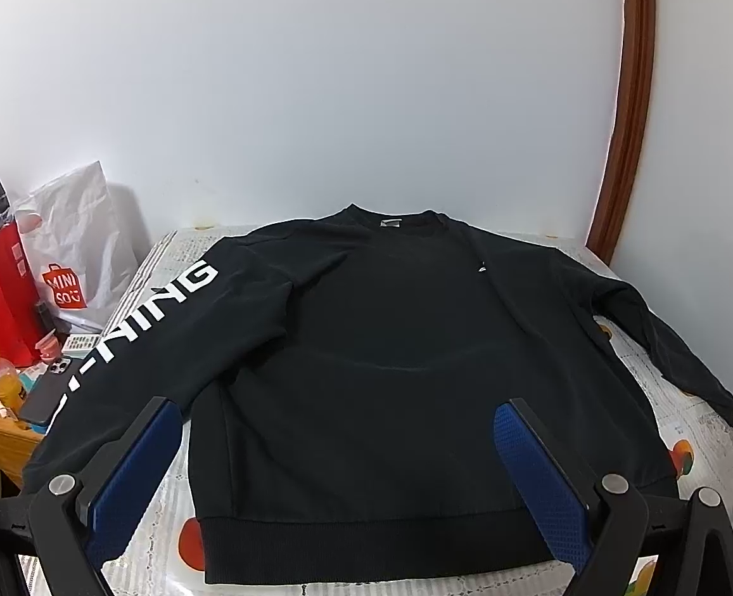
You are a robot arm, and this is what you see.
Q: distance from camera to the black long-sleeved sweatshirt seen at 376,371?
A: about 15 inches
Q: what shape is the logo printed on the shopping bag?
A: like a little shopping bag with a handle
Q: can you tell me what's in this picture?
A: a long-sleeved top is laid out flat on a covered surface against a wall, with a shopping bag and some small items off to the left and two gripper jaws in front.
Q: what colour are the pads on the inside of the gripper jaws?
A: they're dark blue.
